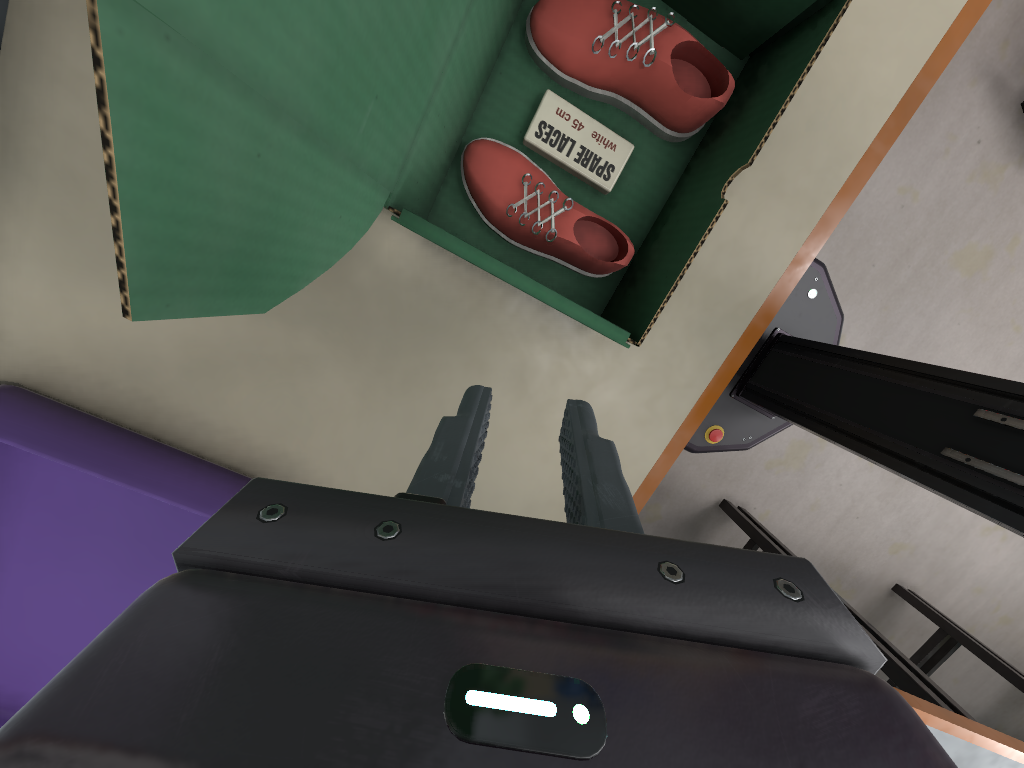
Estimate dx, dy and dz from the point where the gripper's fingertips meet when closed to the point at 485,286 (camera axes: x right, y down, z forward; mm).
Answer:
(-28, -93, 154)

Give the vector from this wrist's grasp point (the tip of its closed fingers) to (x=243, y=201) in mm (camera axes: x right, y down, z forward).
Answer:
(-94, -72, -38)

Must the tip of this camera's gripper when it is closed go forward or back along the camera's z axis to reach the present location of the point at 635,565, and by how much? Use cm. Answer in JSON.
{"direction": "back", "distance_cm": 9.6}

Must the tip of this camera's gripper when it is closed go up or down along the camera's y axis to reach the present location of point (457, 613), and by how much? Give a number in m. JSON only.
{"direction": "down", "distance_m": 0.021}

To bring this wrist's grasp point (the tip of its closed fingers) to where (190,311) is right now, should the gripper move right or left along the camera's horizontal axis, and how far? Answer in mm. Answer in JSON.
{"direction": "left", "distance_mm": 114}

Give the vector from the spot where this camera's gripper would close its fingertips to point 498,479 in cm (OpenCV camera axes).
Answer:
(-1.9, 7.9, 20.4)

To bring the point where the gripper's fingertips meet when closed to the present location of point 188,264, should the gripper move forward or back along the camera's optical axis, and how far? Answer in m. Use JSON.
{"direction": "back", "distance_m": 0.045}

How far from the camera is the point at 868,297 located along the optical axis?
3.680 ft

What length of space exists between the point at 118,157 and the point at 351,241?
0.389ft

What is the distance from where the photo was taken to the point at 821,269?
0.831 m

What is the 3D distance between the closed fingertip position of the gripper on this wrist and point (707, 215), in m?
0.183

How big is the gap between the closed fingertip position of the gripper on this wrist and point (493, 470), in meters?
0.214

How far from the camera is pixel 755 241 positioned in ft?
1.049

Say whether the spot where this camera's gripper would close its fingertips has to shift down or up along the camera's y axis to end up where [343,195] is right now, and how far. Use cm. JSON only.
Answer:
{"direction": "up", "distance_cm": 9.9}

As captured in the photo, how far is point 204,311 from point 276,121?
68 mm

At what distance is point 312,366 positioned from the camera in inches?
12.89

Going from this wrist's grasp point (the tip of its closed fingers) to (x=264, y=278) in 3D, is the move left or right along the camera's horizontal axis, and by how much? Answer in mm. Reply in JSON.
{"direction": "left", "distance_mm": 106}

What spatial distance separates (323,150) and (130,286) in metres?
0.083

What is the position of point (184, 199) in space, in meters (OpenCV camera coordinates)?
(-0.091, -0.051, 0.107)

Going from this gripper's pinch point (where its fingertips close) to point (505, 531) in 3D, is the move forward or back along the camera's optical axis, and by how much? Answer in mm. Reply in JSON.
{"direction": "back", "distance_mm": 92}
